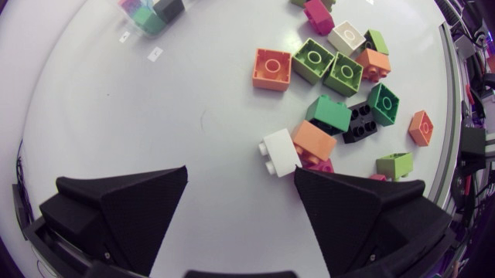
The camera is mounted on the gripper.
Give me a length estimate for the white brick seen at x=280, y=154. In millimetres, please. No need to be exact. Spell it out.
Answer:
Thirty-two millimetres.
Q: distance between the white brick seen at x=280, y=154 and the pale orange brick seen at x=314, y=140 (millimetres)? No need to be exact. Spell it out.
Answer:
Twenty-eight millimetres.
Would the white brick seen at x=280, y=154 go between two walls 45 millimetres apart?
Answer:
Yes.
